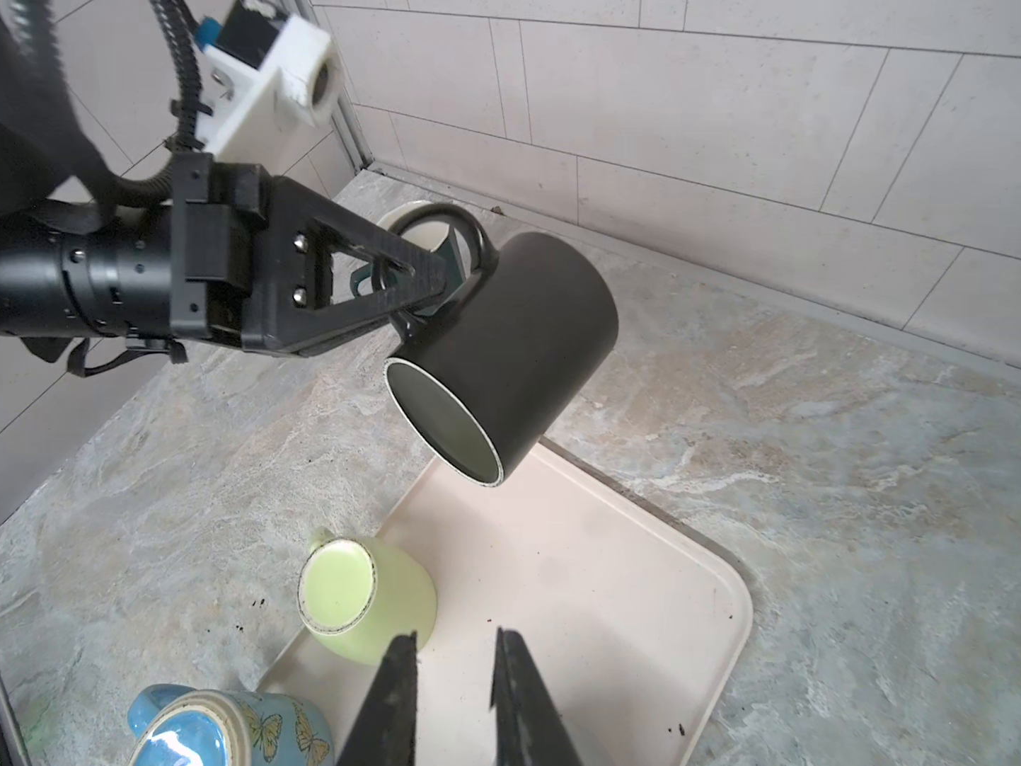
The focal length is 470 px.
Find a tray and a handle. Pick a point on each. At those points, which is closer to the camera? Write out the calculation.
Tray: at (546, 558), depth ~ 38.8 cm
Handle: at (452, 213), depth ~ 23.3 cm
Compare the depths: 23.3 < 38.8
Closer to the camera: handle
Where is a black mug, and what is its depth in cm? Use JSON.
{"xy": [489, 367], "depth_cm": 20.8}
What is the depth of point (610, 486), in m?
0.408
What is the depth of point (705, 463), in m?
0.397
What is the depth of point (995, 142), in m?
0.312
